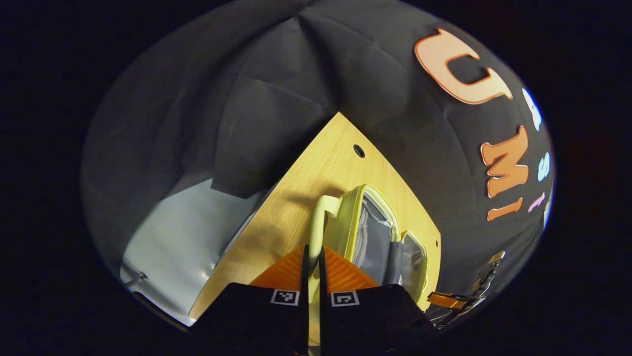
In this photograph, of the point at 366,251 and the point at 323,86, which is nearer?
the point at 366,251

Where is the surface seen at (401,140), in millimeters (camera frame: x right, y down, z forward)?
(333, -165, 537)

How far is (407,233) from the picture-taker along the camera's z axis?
37.2cm

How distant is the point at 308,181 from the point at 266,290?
0.827 ft

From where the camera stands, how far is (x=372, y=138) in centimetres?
59.3

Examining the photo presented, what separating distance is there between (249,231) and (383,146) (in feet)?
1.953

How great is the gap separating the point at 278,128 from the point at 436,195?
0.840 meters

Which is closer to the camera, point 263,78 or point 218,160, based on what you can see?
point 263,78

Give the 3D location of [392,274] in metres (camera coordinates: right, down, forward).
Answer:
(0.169, 0.238, 0.255)

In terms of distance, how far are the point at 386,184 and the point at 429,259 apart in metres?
0.605

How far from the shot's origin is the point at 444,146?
1.486ft

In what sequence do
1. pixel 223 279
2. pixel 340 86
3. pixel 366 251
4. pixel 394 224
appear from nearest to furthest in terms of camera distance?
pixel 223 279 → pixel 366 251 → pixel 394 224 → pixel 340 86

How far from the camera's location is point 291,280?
0.278ft

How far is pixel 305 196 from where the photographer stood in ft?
0.932

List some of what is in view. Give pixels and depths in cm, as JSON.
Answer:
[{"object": "handle", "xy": [318, 220], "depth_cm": 16.7}, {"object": "light wooden tabletop", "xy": [326, 163], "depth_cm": 36.9}, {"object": "pale yellow-green fabric suitcase", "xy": [368, 232], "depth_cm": 28.8}]

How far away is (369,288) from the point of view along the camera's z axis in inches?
2.63

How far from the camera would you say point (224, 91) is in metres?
0.408

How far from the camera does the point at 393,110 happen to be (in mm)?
459
